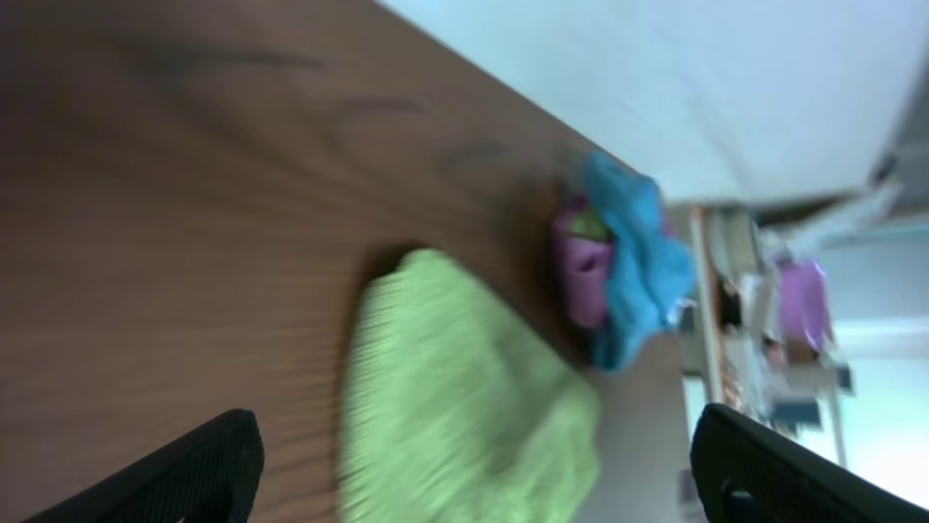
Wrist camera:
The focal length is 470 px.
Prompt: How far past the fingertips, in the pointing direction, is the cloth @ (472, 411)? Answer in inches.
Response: 7.7 inches

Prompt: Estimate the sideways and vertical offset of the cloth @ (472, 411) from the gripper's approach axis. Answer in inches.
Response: right by 0.2 inches and down by 7.2 inches

